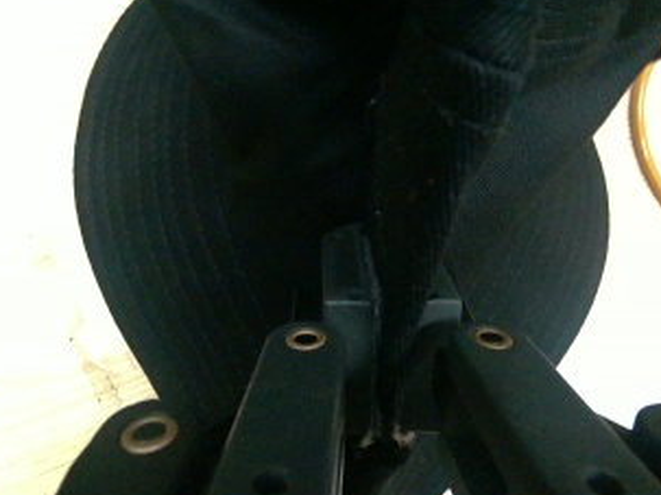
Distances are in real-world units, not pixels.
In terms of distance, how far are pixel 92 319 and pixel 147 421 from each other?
0.180 metres

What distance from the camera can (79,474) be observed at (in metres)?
0.052

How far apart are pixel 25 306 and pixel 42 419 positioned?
52mm

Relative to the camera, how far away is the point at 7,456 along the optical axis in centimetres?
20.4

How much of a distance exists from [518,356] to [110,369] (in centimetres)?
19.4

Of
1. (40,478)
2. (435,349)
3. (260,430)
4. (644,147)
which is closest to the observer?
(260,430)

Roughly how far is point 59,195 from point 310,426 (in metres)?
0.223

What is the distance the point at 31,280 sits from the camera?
221mm

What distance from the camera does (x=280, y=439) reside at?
0.055 m

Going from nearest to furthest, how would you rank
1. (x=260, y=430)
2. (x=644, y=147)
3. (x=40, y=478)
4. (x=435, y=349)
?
1. (x=260, y=430)
2. (x=435, y=349)
3. (x=40, y=478)
4. (x=644, y=147)

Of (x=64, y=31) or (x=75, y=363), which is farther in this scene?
(x=64, y=31)

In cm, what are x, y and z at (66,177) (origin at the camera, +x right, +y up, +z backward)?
(-13.2, 3.5, -23.4)

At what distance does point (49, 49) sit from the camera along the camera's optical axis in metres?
0.250

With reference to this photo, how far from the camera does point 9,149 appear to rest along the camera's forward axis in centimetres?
23.7

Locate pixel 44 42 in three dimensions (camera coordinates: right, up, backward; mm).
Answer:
(-153, 110, -251)

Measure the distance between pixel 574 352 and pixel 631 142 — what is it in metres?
0.110

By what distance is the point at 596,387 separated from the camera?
0.690ft

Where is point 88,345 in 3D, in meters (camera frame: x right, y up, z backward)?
(-0.111, -0.045, -0.215)

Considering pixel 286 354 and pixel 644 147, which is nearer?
pixel 286 354

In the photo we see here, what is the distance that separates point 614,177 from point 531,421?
215 millimetres

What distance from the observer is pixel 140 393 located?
21.0 centimetres

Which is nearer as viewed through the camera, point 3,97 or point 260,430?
point 260,430

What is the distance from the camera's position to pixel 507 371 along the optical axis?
0.067 metres
